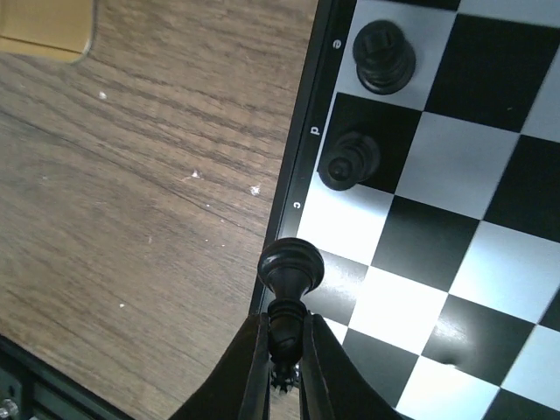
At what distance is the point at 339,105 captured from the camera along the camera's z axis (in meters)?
0.128

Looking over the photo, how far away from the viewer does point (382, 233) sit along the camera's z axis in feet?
0.445

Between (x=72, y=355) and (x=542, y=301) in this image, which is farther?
(x=72, y=355)

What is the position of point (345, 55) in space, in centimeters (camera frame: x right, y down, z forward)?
(2.4, -5.6, 12.3)

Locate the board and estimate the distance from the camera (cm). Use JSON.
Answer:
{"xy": [447, 158], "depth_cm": 12.1}

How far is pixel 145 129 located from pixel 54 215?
0.097m

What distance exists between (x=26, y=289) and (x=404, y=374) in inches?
10.28

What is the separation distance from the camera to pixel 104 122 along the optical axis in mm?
187

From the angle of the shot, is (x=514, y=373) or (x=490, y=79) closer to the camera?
(x=490, y=79)

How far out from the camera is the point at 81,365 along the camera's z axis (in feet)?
0.821

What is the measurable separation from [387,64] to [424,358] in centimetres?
12.0

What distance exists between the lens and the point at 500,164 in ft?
0.380

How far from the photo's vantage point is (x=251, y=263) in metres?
0.179

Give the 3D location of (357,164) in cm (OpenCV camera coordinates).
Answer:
(2.2, -1.3, 9.5)

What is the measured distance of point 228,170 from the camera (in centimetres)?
16.9

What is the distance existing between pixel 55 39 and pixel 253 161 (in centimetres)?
12.5

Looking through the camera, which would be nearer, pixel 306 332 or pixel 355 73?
pixel 306 332

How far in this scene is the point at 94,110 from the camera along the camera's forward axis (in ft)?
0.614
